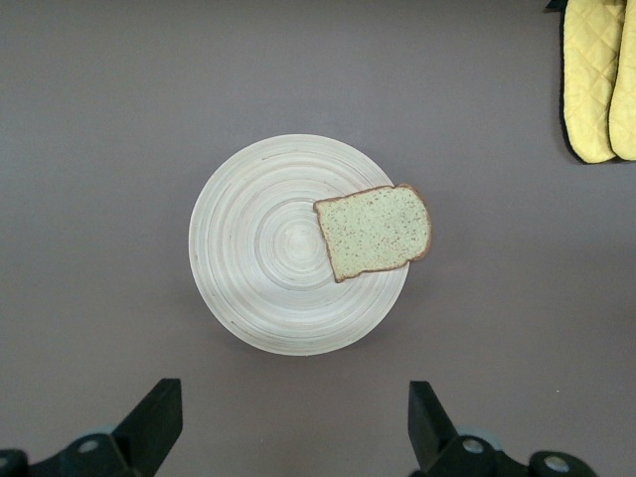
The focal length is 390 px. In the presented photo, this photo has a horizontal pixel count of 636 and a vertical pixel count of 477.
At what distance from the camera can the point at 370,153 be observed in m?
0.540

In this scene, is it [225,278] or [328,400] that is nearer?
[225,278]

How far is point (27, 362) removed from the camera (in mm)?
559

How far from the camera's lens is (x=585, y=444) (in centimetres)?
59.0

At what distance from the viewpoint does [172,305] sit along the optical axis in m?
0.557

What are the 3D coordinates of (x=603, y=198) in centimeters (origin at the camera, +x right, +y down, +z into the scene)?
(40.6, -6.4, 54.8)

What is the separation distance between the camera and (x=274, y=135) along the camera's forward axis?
53.5cm

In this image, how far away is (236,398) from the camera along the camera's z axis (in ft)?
1.879

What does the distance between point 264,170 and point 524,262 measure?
15.48 inches

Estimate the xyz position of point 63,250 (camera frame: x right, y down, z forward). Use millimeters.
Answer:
(-367, 12, 543)

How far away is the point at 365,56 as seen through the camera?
524mm

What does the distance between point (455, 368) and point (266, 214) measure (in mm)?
360

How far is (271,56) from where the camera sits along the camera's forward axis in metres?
0.521

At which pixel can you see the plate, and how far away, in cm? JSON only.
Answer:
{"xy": [253, 249], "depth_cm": 54.0}

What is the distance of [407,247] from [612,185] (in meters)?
0.323

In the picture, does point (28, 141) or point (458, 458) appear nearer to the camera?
point (458, 458)

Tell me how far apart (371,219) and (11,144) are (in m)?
0.503
